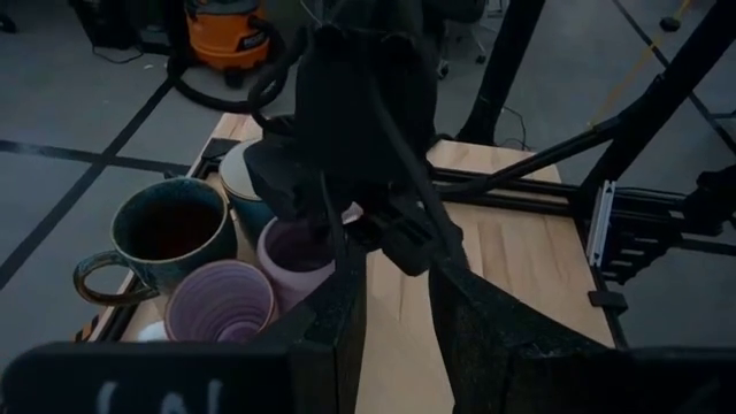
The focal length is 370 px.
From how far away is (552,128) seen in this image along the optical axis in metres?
2.376

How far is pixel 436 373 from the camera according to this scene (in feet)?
1.256

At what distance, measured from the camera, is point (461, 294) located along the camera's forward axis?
7.9 centimetres

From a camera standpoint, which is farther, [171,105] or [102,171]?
[171,105]

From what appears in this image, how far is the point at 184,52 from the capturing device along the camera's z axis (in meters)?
2.450

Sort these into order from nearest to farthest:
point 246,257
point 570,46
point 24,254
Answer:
point 246,257
point 24,254
point 570,46

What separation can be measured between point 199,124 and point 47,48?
1351 millimetres

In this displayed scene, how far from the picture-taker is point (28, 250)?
1.514m

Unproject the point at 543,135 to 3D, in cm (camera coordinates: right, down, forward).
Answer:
(108.0, -47.3, 231.4)

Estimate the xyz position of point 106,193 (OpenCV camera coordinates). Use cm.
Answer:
(-124.0, -8.0, 173.2)

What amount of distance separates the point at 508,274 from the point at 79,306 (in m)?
1.545

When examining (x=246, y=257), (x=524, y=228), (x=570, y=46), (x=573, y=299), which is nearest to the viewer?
(x=246, y=257)

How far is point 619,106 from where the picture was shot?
261.5cm

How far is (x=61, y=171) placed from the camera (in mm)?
1795

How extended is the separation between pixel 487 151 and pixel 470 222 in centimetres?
22.1

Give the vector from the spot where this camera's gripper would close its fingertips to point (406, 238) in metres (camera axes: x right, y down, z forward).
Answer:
(0.012, -0.002, 0.122)

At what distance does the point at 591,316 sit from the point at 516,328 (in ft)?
2.121

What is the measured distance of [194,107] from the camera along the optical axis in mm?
2208

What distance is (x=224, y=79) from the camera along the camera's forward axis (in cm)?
240.3

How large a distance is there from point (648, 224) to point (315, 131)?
80.1 centimetres

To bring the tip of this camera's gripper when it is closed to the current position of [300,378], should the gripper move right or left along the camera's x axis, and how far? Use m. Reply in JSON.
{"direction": "left", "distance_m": 0.017}

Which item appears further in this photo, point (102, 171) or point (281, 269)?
point (102, 171)

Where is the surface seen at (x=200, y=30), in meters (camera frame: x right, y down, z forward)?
(-1.025, -1.090, 2.231)

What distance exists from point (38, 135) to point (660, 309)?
10.323ft

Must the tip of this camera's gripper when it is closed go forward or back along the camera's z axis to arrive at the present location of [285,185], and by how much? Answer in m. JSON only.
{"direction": "forward", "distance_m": 0.113}

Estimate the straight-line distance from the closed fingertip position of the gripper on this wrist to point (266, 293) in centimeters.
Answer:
25.2

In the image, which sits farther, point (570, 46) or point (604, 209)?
point (570, 46)
